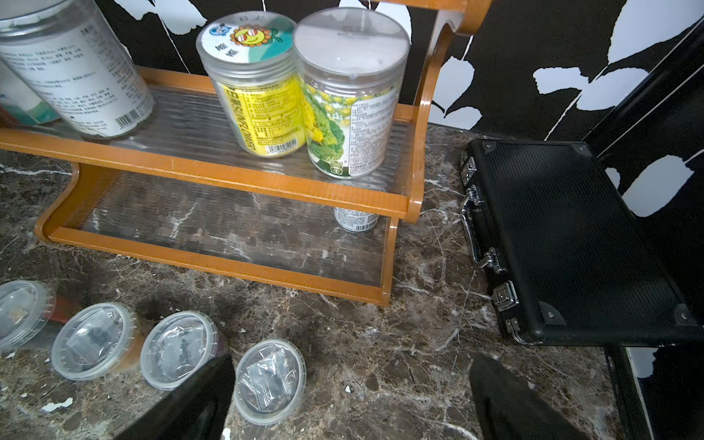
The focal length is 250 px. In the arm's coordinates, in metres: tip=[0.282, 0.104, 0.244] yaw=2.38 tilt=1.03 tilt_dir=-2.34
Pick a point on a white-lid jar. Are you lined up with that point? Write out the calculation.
White-lid jar: pixel (243, 44)
Where the gripper would land if lowered vertically: (346, 384)
Error right in the image: about -0.084 m
Error up in the image: about 0.204 m
Image right, in the arm's axes = (cos(yaw), sin(yaw)) = (cos(2.38), sin(2.38)) = (-0.724, 0.690)
Image up, in the arm's axes = (-sin(yaw), cos(yaw)) = (-0.690, -0.724)
Move = error right * image right + error up * image up = -0.084 * (-0.724, 0.690) + 0.204 * (-0.690, -0.724) = (-0.080, -0.206) m
Target = tip + move = (0.282, 0.104) + (-0.080, -0.206) = (0.202, -0.102) m
Distance to move = sqrt((-0.080)^2 + (-0.206)^2) = 0.221 m
Lined up (within 0.02 m)? 0.221 >= 0.02, so no
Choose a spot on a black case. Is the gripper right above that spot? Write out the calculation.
Black case: pixel (580, 286)
Where the gripper would land if lowered vertically: (346, 384)
Error right in the image: about 0.282 m
Error up in the image: about 0.096 m
Image right, in the arm's axes = (cos(yaw), sin(yaw)) = (cos(2.38), sin(2.38)) = (-0.724, 0.690)
Image up, in the arm's axes = (-sin(yaw), cos(yaw)) = (-0.690, -0.724)
Move = error right * image right + error up * image up = 0.282 * (-0.724, 0.690) + 0.096 * (-0.690, -0.724) = (-0.270, 0.125) m
Target = tip + move = (0.282, 0.104) + (-0.270, 0.125) = (0.012, 0.229) m
Distance to move = sqrt((-0.270)^2 + 0.125^2) = 0.298 m
Lined up (within 0.02 m)? 0.298 >= 0.02, so no
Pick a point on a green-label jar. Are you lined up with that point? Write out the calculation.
Green-label jar: pixel (350, 43)
Where the gripper would land if lowered vertically: (346, 384)
Error right in the image: about -0.001 m
Error up in the image: about 0.185 m
Image right, in the arm's axes = (cos(yaw), sin(yaw)) = (cos(2.38), sin(2.38)) = (-0.724, 0.690)
Image up, in the arm's axes = (-sin(yaw), cos(yaw)) = (-0.690, -0.724)
Move = error right * image right + error up * image up = -0.001 * (-0.724, 0.690) + 0.185 * (-0.690, -0.724) = (-0.127, -0.135) m
Target = tip + move = (0.282, 0.104) + (-0.127, -0.135) = (0.155, -0.031) m
Distance to move = sqrt((-0.127)^2 + (-0.135)^2) = 0.185 m
Lined up (within 0.02 m)? 0.185 >= 0.02, so no
